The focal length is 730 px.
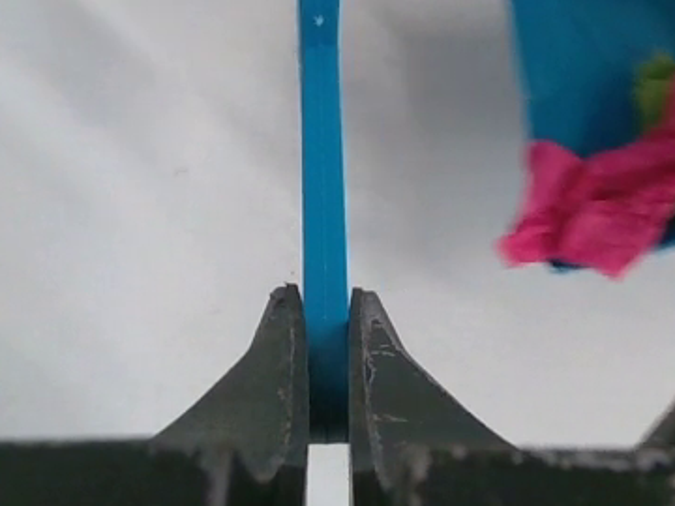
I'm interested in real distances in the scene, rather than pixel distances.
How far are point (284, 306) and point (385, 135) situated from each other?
0.25m

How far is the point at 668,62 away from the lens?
12.18 inches

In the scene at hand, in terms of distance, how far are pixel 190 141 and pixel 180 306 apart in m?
0.08

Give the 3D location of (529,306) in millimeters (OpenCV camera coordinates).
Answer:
(101, 28, 386)

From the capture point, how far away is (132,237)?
35.9 cm

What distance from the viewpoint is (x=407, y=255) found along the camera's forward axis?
376 millimetres

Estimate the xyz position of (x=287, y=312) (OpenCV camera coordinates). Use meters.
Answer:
(-0.009, 0.010, 0.127)

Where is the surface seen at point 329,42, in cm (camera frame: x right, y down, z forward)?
(-0.2, -3.9, 13.5)

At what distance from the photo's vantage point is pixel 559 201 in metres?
0.30

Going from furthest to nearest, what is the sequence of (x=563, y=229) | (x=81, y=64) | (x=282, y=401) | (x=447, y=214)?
(x=447, y=214) → (x=81, y=64) → (x=563, y=229) → (x=282, y=401)

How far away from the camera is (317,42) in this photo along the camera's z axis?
0.14 metres

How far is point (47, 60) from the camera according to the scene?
0.35 metres

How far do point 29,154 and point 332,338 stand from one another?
284mm

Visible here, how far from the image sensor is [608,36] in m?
0.31

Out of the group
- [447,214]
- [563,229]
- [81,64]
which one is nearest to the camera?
[563,229]

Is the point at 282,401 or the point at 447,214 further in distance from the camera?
the point at 447,214

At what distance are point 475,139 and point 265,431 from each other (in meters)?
0.32

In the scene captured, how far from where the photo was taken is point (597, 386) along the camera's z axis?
39.5 cm

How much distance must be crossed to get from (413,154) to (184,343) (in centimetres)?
14.9

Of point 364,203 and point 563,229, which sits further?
point 364,203

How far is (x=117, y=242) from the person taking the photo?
0.36 meters

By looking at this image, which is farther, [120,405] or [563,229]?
[120,405]

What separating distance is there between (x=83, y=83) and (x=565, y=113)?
22.4 centimetres
